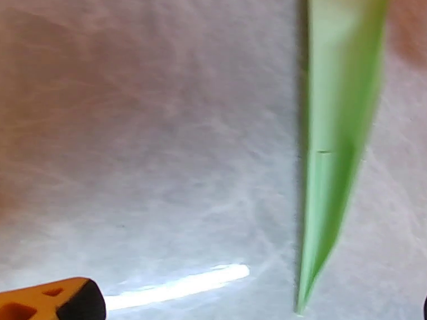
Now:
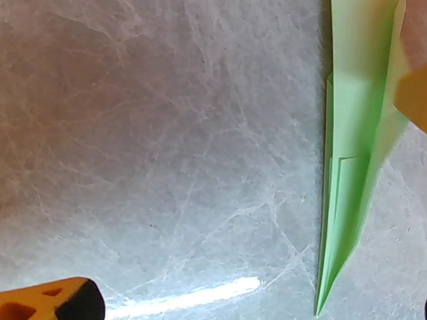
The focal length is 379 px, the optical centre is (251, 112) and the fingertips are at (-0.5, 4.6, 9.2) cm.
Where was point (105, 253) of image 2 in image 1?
[74, 255]
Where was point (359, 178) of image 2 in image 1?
[341, 172]
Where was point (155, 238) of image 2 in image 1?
[124, 239]
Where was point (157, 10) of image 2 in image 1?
[123, 1]
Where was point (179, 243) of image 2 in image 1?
[150, 243]
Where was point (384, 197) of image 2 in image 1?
[368, 191]
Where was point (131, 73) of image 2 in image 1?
[95, 68]
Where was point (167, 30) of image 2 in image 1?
[134, 21]
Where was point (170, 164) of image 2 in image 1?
[138, 162]
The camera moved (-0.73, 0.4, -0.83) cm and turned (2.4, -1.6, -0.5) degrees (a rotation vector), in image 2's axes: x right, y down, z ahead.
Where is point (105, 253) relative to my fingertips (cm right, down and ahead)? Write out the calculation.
In image 1: (74, 255)
Lens distortion: too large to triangulate
Estimated depth ≈ 13.5 cm
Right of the camera ≈ -5.9 cm
Down from the camera ≈ 5.6 cm
Offset = (right, down, depth) - fingertips = (-5.9, 5.6, 13.5) - (-0.5, 4.6, 9.2) = (-5.4, 1.0, 4.3) cm
Would closing now pinch that exact spot? no
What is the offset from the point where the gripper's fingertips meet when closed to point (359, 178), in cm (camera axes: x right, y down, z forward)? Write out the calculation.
In image 1: (341, 172)
Lens distortion: too large to triangulate
Estimated depth ≈ 21.0 cm
Right of the camera ≈ 6.2 cm
Down from the camera ≈ 3.8 cm
Offset = (right, down, depth) - fingertips = (6.2, 3.8, 21.0) - (-0.5, 4.6, 9.2) = (6.7, -0.8, 11.8) cm
Would closing now pinch that exact spot? no
